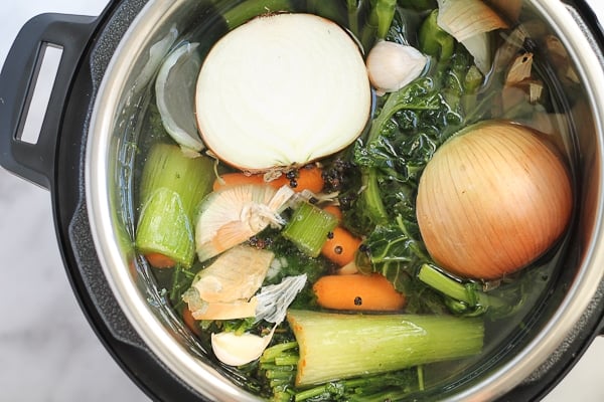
<question>Regardless of distance from the camera, is the celery stalk seen at (378, 342) or the garlic clove seen at (240, 347) bigger?
Options: the celery stalk | the garlic clove</question>
<answer>the celery stalk</answer>
<question>Is the breadth of the whole yellow onion seen at (493, 199) smaller than 3 cm?
Options: Yes | No</question>
<answer>No</answer>
<question>In the real world, how wide is the celery stalk seen at (378, 342)?
Options: 5.2 cm | 19.2 cm | 2.7 cm | 10.0 cm</question>
<answer>2.7 cm</answer>
<question>How far should the jaws open to grab the halved onion seen at (283, 92)?
Options: 4.4 cm | 8.5 cm | 2.3 cm</question>
<answer>8.5 cm</answer>
<question>How wide does the hand have to open to take the garlic clove seen at (240, 347)?
Options: 1.5 cm | 3.0 cm</question>
<answer>1.5 cm</answer>
<question>Let me know the depth of the garlic clove seen at (240, 347).
Options: 29.4 cm | 16.2 cm | 53.4 cm</question>
<answer>53.4 cm</answer>
<question>Range to the celery stalk seen at (378, 342)?
Options: 53.8 cm | 107.9 cm</question>
<answer>53.8 cm</answer>
